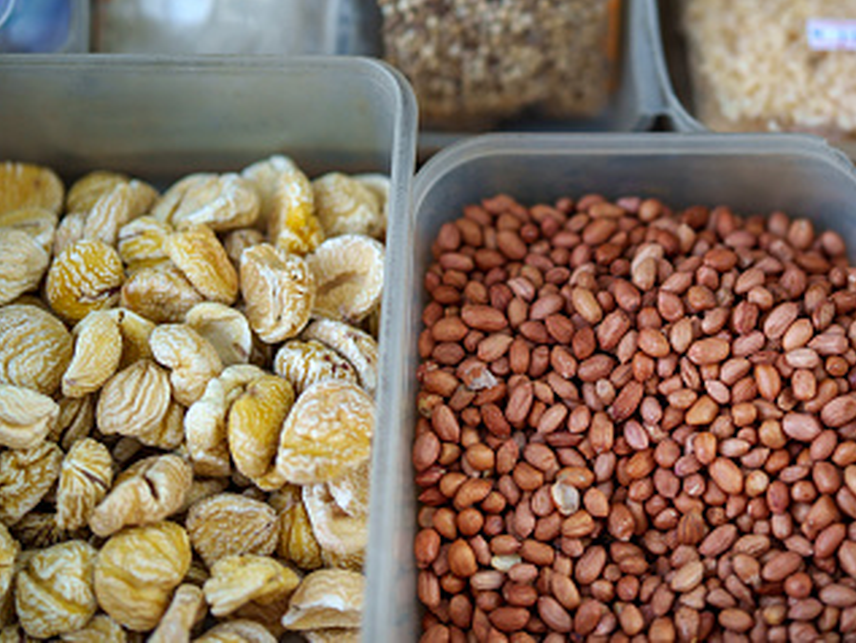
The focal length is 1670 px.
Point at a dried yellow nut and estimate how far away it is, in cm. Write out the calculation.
Pixel: (141, 574)
Endpoints: (112, 617), (171, 522)
Apparent size = sqrt((171 - 112)^2 + (617 - 522)^2) = 112 px
Real size ≈ 3.2 cm
Depth = focal length * real size / apparent size = 1670 * 3.2 / 112 = 47.7 cm
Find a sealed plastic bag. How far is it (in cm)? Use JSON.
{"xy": [814, 12], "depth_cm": 61.2}
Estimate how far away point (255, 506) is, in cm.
49.2
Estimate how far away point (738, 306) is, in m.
0.521
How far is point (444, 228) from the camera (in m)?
0.542
